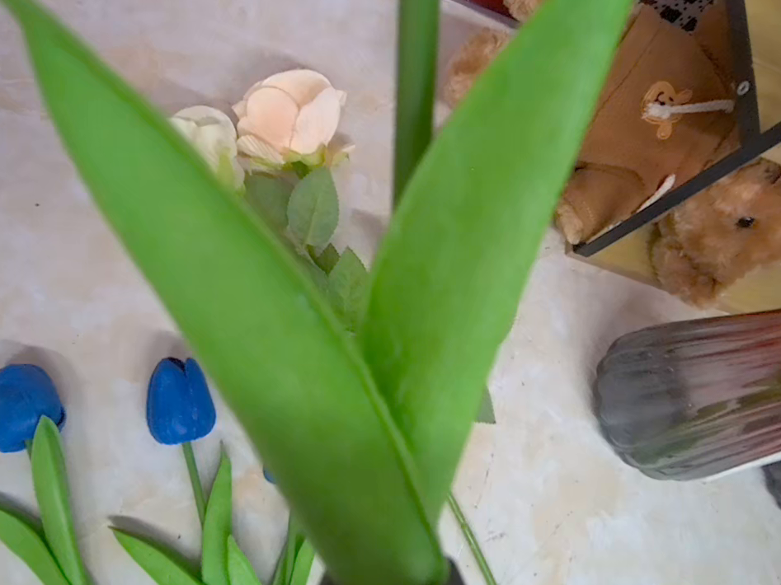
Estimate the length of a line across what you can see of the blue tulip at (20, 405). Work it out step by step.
Real size: about 3.9 cm
Edges: (4, 366), (33, 436)
Size in the image = sqrt((33 - 4)^2 + (436 - 366)^2) = 76 px
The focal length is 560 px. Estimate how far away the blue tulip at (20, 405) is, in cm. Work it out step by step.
Depth = focal length * real size / size in the image = 560 * 3.9 / 76 = 28.7 cm
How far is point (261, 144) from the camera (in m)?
0.375
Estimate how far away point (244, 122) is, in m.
0.380
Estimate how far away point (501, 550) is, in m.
0.363
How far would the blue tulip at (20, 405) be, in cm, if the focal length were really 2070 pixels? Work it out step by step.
Depth = focal length * real size / size in the image = 2070 * 3.9 / 76 = 106.2 cm
